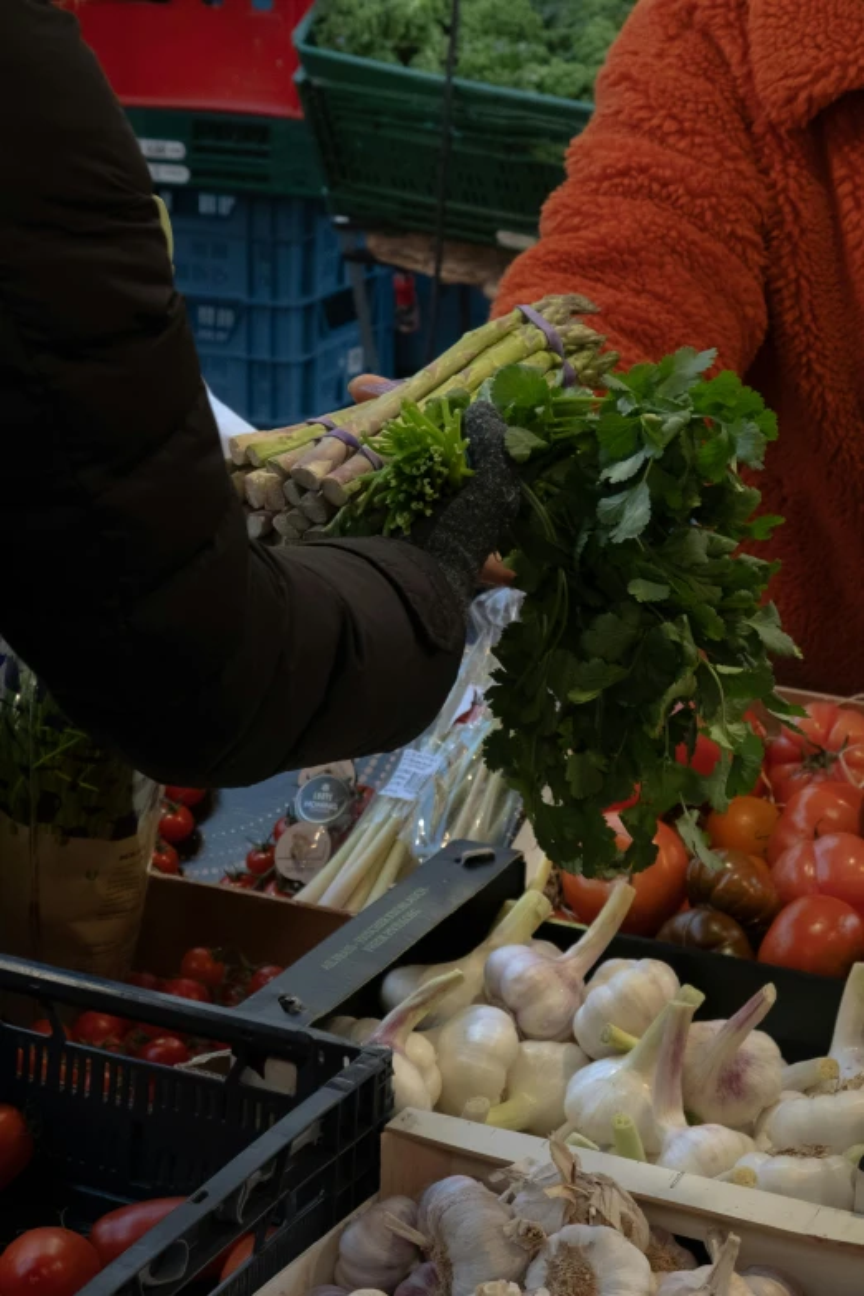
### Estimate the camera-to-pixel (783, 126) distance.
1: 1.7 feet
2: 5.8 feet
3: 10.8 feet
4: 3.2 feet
2

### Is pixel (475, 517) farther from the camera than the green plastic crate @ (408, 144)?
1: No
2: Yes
1

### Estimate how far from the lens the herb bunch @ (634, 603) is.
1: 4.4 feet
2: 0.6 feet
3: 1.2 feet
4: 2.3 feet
1

